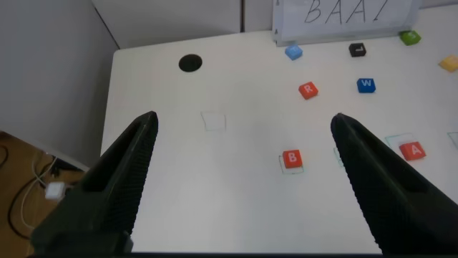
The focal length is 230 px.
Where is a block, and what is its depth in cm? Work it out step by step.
Pixel: (411, 149)
Endpoints: (402, 153), (422, 148)
Apparent span = √((422 − 402)² + (153 − 148)²) = 21 px
Actual span ≈ 3.6 cm
Depth = focal length × actual span ÷ apparent span = 230 × 3.6 ÷ 21 = 39.4 cm
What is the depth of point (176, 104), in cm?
52.1
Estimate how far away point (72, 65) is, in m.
0.536
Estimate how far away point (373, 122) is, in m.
0.473
